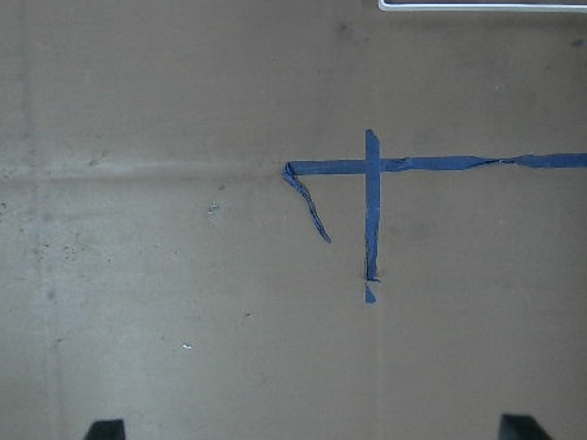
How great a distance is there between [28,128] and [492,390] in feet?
1.311

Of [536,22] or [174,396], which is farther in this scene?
[174,396]

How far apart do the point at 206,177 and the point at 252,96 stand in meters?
0.068

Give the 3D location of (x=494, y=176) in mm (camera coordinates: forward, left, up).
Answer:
(445, -145, 32)

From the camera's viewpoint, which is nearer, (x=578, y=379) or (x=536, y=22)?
(x=536, y=22)

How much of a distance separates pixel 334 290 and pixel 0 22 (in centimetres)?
31.6

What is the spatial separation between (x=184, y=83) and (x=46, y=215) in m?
0.145

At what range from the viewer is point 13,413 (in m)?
0.472

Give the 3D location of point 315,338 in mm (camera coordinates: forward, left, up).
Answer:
(462, -16, -90)

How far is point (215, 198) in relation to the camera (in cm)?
44.9

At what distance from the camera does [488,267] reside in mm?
453

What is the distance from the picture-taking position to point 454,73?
43.5cm

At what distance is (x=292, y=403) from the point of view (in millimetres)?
469

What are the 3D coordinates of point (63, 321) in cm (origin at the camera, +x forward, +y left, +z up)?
(46.2, 17.7, -7.8)

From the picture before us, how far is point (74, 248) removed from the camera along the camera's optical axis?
17.90 inches

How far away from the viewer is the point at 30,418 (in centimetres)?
47.2

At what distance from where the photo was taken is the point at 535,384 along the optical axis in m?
0.465

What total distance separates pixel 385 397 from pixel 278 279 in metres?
0.122

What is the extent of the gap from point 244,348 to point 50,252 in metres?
0.165

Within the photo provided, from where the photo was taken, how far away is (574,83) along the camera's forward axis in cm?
43.5
